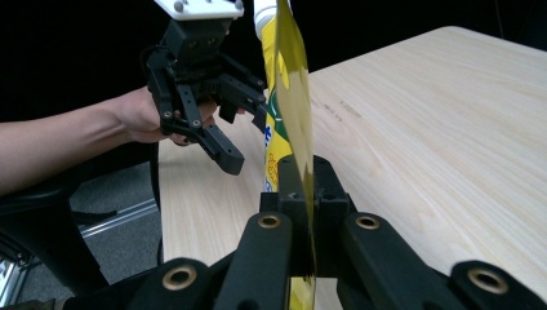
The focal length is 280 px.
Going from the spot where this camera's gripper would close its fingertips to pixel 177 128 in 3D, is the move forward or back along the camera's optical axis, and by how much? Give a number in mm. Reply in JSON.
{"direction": "forward", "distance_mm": 111}

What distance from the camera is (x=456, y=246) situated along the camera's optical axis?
23.8cm

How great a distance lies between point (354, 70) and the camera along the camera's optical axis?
0.494m

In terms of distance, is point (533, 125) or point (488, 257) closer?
point (488, 257)

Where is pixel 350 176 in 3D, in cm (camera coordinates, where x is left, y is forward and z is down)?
(-8.8, 31.9, 2.4)

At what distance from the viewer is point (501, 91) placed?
376 mm

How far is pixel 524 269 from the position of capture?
21.5 centimetres

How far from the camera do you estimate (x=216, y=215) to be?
0.314m

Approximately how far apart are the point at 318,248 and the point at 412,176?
25.9cm

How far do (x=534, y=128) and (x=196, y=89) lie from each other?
1.222 feet

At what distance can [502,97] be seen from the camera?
0.365 m

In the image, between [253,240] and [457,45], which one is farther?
[457,45]

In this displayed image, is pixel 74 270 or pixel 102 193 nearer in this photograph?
pixel 74 270

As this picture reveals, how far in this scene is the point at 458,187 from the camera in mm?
279

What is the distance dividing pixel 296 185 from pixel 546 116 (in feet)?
1.306

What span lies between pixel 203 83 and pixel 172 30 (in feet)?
0.165

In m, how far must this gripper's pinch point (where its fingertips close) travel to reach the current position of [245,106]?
0.165

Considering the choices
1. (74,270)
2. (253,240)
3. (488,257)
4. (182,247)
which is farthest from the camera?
(74,270)

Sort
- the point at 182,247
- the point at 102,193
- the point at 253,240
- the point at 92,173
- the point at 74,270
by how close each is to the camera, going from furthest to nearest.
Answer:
1. the point at 102,193
2. the point at 92,173
3. the point at 74,270
4. the point at 182,247
5. the point at 253,240

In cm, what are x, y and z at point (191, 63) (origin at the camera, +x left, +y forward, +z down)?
(7.5, 25.6, -8.3)

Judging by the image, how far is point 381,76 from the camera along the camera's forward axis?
1.511ft

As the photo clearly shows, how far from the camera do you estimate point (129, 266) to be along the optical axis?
105.4 cm

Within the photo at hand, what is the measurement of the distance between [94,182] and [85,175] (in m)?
1.266

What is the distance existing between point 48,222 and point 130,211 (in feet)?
3.038

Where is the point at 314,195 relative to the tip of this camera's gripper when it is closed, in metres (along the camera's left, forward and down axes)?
(-0.003, -0.032, 0.005)

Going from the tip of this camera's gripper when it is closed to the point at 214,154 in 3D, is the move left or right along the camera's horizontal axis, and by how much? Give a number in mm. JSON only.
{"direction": "left", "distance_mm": 54}

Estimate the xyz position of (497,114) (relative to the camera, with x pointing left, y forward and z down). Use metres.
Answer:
(-0.278, 0.345, -0.050)
